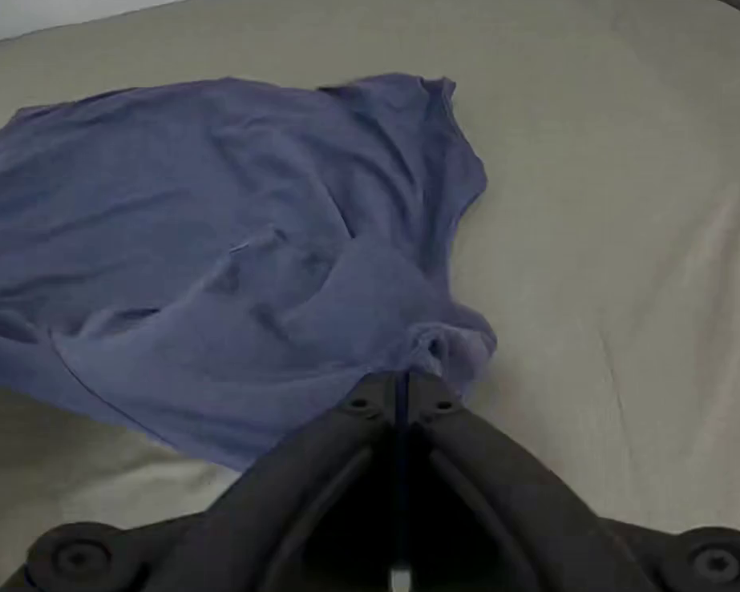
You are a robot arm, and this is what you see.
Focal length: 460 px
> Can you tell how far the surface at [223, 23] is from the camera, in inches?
27.7 in
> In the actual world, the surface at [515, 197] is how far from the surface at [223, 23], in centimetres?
67.4 cm
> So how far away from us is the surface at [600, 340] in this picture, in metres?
0.265 m
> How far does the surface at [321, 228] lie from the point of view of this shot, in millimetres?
298 mm
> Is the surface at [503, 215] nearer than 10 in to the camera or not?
no
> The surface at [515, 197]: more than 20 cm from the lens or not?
yes
